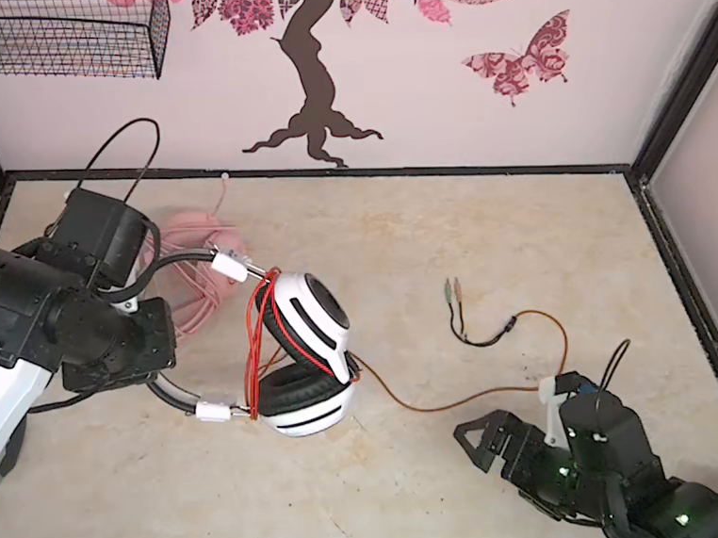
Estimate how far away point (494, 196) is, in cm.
120.3
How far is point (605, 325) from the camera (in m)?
1.036
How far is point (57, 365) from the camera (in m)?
0.466
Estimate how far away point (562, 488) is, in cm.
68.2
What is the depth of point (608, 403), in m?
0.639
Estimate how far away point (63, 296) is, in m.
0.443
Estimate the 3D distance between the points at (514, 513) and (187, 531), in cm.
41.2
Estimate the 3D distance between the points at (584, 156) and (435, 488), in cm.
71.5
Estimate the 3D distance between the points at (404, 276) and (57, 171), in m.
0.656
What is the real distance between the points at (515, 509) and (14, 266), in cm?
70.4
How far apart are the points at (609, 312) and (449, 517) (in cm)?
41.7
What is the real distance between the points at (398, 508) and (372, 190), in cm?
55.3
